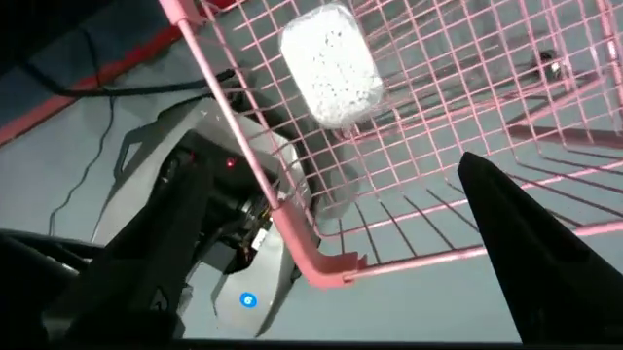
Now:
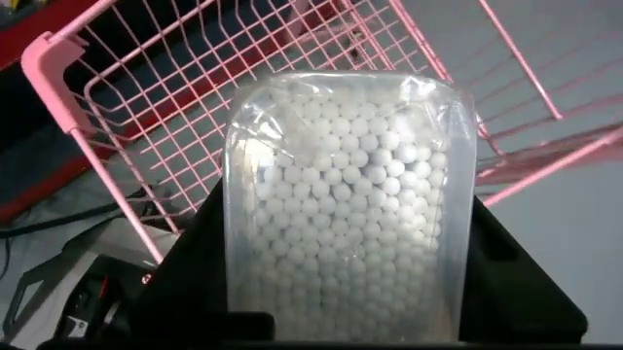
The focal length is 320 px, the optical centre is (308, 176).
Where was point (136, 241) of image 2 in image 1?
[222, 124]
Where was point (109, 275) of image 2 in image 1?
[195, 149]
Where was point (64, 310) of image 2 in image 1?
[160, 172]
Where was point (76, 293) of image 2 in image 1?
[169, 159]
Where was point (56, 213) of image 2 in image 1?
[154, 80]
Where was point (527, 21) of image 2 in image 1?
out of view
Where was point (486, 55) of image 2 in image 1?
out of view
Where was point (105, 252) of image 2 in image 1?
[194, 128]
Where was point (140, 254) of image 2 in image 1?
[225, 137]
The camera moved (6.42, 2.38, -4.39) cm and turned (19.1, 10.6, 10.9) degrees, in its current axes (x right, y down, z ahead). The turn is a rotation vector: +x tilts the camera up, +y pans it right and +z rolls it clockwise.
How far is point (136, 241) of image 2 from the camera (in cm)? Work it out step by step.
Match in image 1: (222, 124)
Lens distortion: small
With the camera's turn undone = (222, 124) rotated by (-19.1, -10.6, -10.9) degrees = (154, 256)
Shift in x = 154 - 136 = 18 px
Pixels from centre = 154 - 308 = -154 px
Depth = (focal length * move right - pixels from centre * move ahead) / shift = (320 * 6.42 - (-154) * (-4.39)) / 18 = (2054.4 - 676.06) / 18 = 1378.34 / 18 = 76.6 cm
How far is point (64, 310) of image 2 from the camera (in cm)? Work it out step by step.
Match in image 1: (160, 172)
Lens distortion: small
With the camera's turn undone = (160, 172) rotated by (-19.1, -10.6, -10.9) degrees = (79, 329)
Shift in y = 329 - 310 = 19 px
Pixels from centre = 329 - 176 = 153 px
Depth = (focal length * move down - pixels from centre * move ahead) / shift = (320 * 2.38 - 153 * (-4.39)) / 19 = (761.6 - (-671.67)) / 19 = 1433.27 / 19 = 75.4 cm
